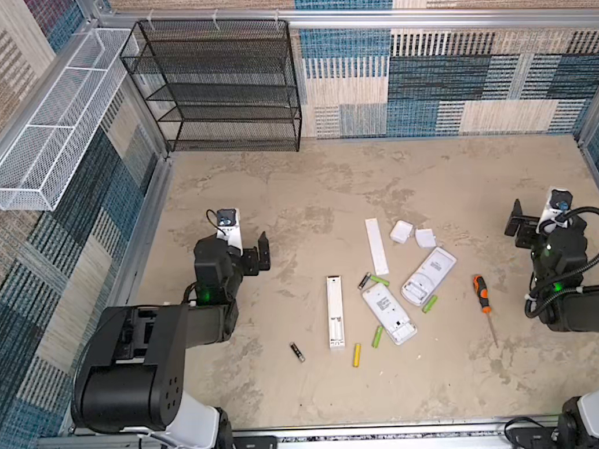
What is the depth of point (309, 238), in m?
1.039
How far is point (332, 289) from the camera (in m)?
0.927
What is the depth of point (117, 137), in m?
1.051
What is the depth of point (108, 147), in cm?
100.7
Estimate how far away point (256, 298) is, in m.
0.949
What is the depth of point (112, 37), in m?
0.948
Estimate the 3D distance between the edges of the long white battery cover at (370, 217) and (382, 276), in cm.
15.1
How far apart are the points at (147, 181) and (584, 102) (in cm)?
121.8
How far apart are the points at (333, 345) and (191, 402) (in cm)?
32.3
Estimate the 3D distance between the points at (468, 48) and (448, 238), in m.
0.467
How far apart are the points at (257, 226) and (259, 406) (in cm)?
40.1
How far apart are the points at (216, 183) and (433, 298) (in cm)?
62.7
